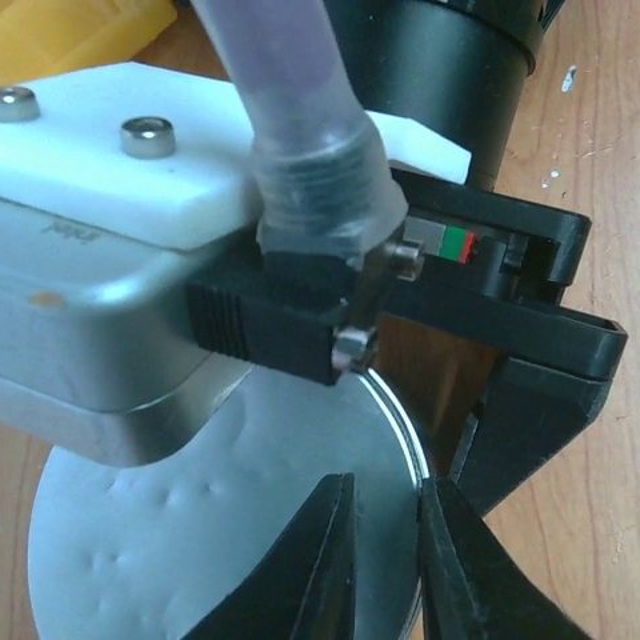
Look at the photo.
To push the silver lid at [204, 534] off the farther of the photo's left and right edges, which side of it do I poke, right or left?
left
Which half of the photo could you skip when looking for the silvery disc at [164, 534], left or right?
right
